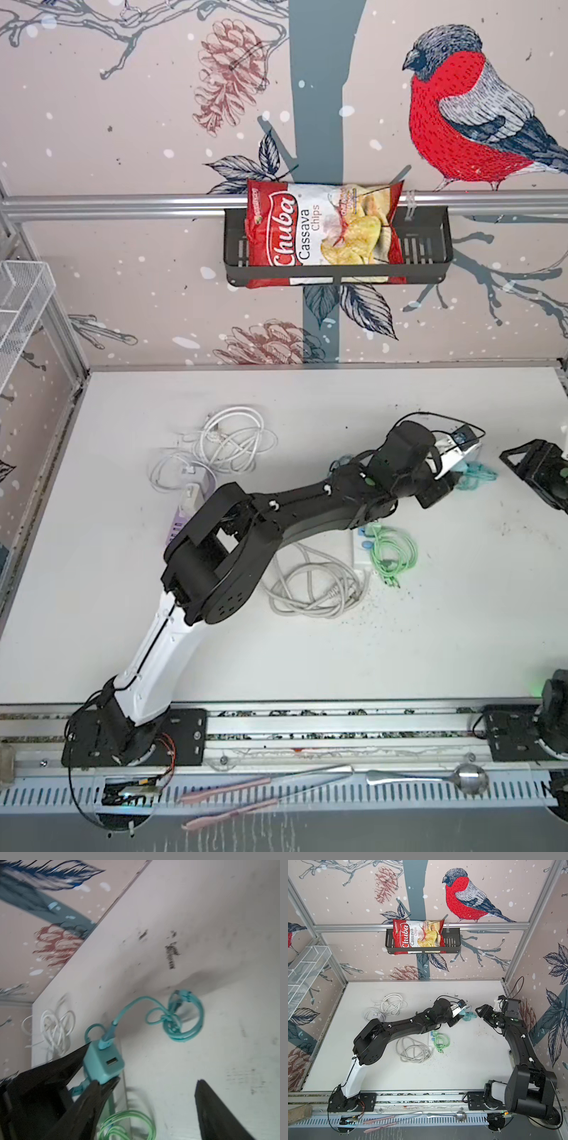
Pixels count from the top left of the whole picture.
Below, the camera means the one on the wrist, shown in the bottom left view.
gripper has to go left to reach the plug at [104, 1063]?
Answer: Yes.
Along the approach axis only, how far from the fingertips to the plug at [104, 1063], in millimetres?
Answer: 52
